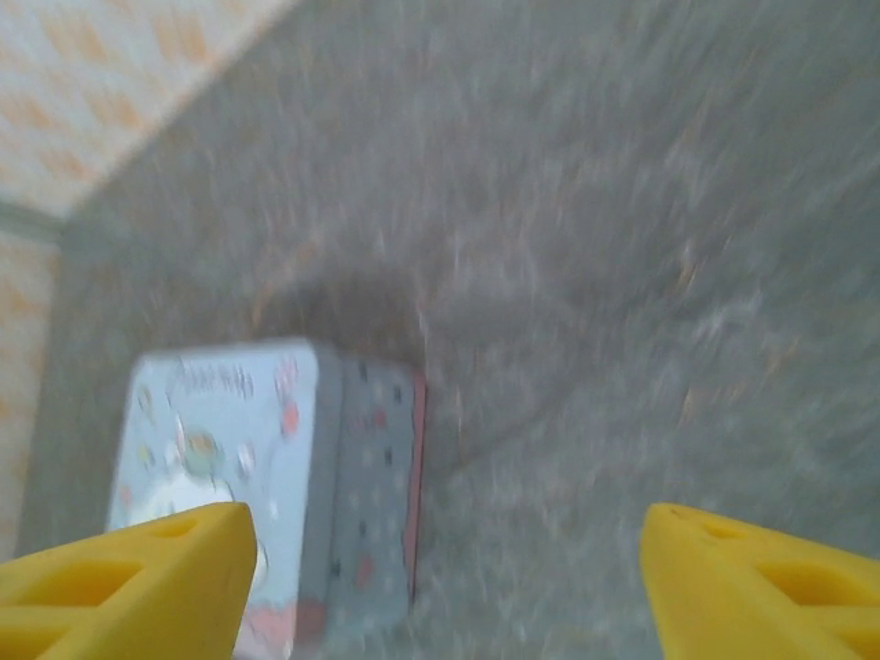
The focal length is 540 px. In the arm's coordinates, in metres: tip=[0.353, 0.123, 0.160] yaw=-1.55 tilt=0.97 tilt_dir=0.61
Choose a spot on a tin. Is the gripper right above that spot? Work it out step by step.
Tin: pixel (249, 454)
Where the gripper would land: (685, 509)
Error right in the picture ≈ -0.161 m
Error up in the picture ≈ 0.022 m
Picture right, in the arm's axes = (cos(yaw), sin(yaw)) = (cos(-1.55), sin(-1.55)) = (0.021, -1.000)
Picture up, in the arm's axes = (-sin(yaw), cos(yaw)) = (1.000, 0.021)
Move = error right × picture right + error up × picture up = -0.161 × (0.021, -1.000) + 0.022 × (1.000, 0.021) = (0.019, 0.161) m
Target = tip + move = (0.353, 0.123) + (0.019, 0.161) = (0.372, 0.284) m
Distance to move = √(0.019² + 0.161²) = 0.162 m
Lined up (within 0.02 m)? 0.162 ≥ 0.02, so no
